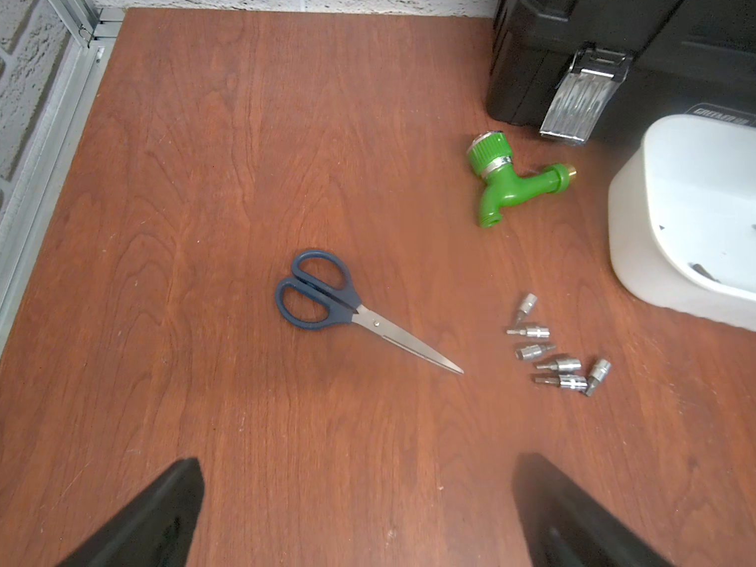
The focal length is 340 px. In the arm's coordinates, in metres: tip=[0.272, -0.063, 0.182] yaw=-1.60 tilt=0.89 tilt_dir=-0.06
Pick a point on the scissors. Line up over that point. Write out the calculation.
Scissors: pixel (340, 300)
Where the gripper would land: (352, 447)
Gap right in the picture ~ -0.011 m
Gap up in the picture ~ 0.107 m
Picture right, in the arm's axes = (cos(yaw), sin(yaw)) = (cos(-1.60), sin(-1.60)) = (-0.029, -1.000)
Picture up, in the arm's axes = (-sin(yaw), cos(yaw)) = (1.000, -0.029)
Move = gap right * picture right + gap up * picture up = -0.011 * (-0.029, -1.000) + 0.107 * (1.000, -0.029) = (0.107, 0.008) m
Goal = tip + move = (0.272, -0.063) + (0.107, 0.008) = (0.379, -0.055) m
Length of the move = sqrt(0.107**2 + 0.008**2) = 0.107 m
Lined up before the move (within 0.02 m)? 0.107 >= 0.02, so no
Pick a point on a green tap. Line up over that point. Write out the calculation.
Green tap: pixel (509, 190)
Where the gripper would land: (352, 447)
Gap right in the picture ~ 0.147 m
Gap up in the picture ~ 0.205 m
Picture right, in the arm's axes = (cos(yaw), sin(yaw)) = (cos(-1.60), sin(-1.60)) = (-0.029, -1.000)
Picture up, in the arm's axes = (-sin(yaw), cos(yaw)) = (1.000, -0.029)
Move = gap right * picture right + gap up * picture up = 0.147 * (-0.029, -1.000) + 0.205 * (1.000, -0.029) = (0.201, -0.153) m
Goal = tip + move = (0.272, -0.063) + (0.201, -0.153) = (0.473, -0.216) m
Length of the move = sqrt(0.201**2 + (-0.153)**2) = 0.253 m
Lined up before the move (within 0.02 m)? 0.253 >= 0.02, so no
